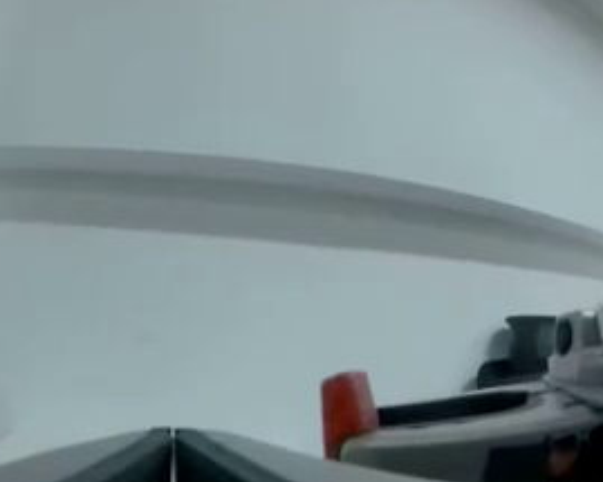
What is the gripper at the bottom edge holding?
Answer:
Nothing that can be seen
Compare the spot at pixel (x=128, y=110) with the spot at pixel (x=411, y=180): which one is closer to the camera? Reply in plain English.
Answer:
The spot at pixel (x=128, y=110), by the look of it.
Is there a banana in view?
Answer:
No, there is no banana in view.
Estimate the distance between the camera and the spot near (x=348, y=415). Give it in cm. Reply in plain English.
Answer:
Around 13.4 centimeters.
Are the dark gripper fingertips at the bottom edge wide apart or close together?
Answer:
Close together
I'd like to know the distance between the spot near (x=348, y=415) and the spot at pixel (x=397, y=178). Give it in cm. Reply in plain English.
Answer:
Estimated: 85.0 centimeters.
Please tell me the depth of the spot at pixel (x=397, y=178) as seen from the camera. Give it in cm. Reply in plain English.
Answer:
Roughly 91.9 centimeters from the viewpoint.
